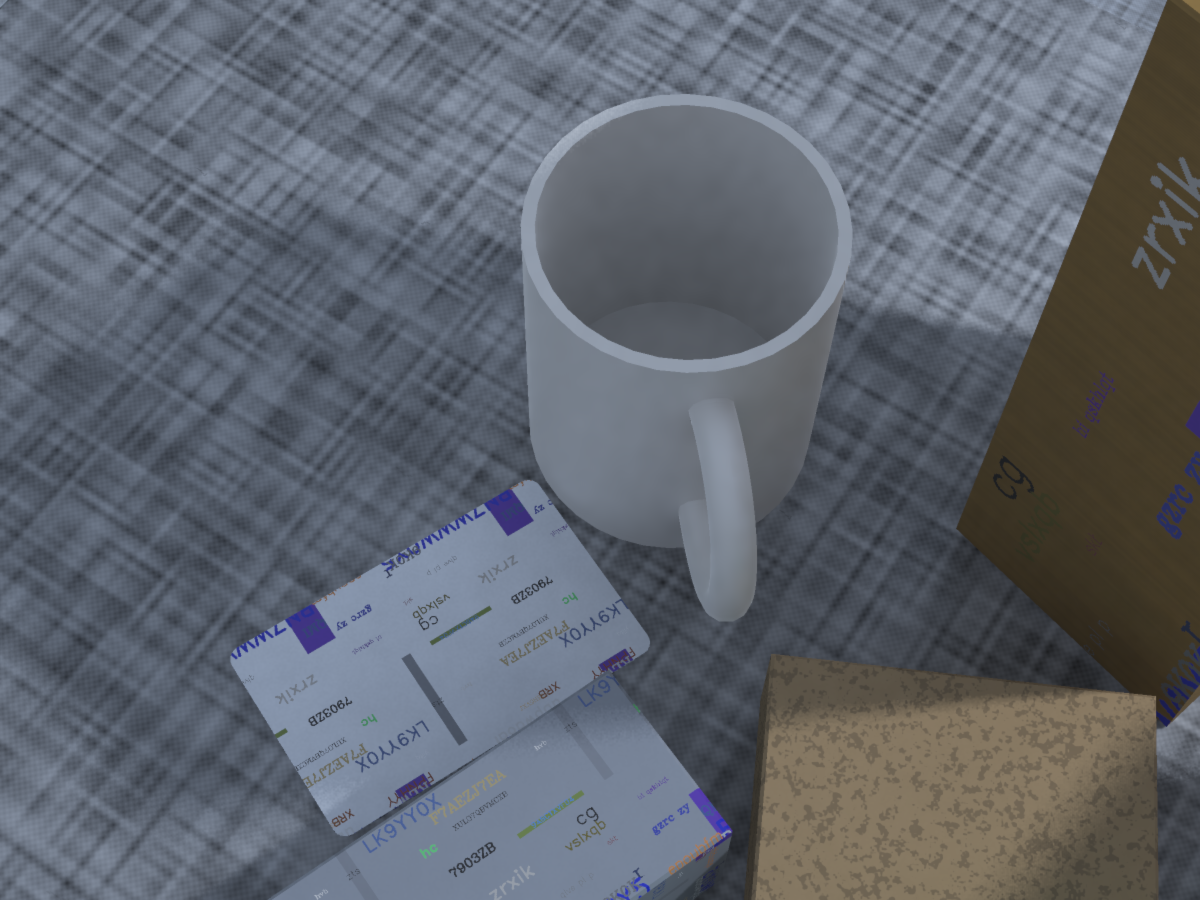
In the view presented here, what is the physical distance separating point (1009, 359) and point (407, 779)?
7.34 inches

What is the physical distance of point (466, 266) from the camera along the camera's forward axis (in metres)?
0.523

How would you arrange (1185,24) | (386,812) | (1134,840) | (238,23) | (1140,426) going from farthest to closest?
1. (238,23)
2. (386,812)
3. (1134,840)
4. (1140,426)
5. (1185,24)

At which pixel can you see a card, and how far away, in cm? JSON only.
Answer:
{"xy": [437, 655], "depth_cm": 47.3}

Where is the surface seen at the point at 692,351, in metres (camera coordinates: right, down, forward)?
(0.023, -0.025, 0.507)

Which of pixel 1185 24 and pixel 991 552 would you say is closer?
pixel 1185 24

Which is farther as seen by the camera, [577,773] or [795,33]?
[795,33]

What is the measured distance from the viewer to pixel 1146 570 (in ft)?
1.407

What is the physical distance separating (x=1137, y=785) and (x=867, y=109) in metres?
0.208

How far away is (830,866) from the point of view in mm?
419

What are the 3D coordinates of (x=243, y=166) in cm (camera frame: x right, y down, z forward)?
(-9.6, -7.6, 53.7)

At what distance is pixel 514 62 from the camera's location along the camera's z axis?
554 millimetres

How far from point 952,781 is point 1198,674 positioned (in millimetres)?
61

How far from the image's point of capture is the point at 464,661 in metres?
0.472

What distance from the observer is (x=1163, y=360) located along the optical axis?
376mm

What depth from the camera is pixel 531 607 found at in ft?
1.569

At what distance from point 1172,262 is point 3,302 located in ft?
0.992

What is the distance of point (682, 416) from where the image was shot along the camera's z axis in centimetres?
42.6
